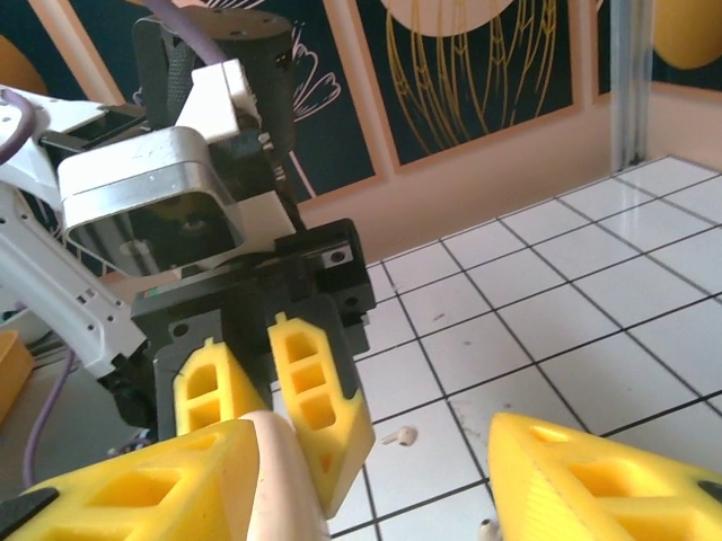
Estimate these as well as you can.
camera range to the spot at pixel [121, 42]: 23.1 inches
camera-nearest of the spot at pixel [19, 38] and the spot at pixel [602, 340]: The spot at pixel [602, 340]
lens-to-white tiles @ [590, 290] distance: 20.8 inches
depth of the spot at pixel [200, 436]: 3.2 inches
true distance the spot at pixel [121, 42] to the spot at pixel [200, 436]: 26.5 inches
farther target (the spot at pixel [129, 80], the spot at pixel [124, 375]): The spot at pixel [129, 80]
